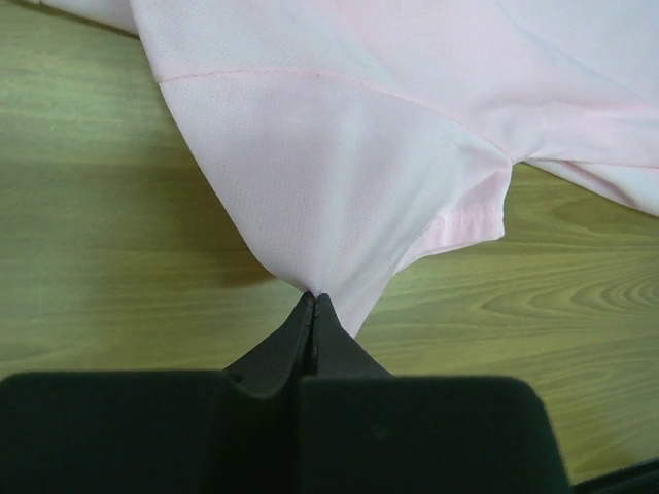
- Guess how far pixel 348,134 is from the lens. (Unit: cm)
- It's roughly 19.4 centimeters from the lens.
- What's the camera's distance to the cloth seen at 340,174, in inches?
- Roughly 7.5 inches.
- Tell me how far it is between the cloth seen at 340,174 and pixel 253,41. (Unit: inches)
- Somewhere around 2.7 inches.
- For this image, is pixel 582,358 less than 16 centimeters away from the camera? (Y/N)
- N
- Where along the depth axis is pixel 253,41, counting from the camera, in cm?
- Pixel 253,41 sits about 17.5 centimeters away.
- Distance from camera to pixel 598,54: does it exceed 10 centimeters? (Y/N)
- Y
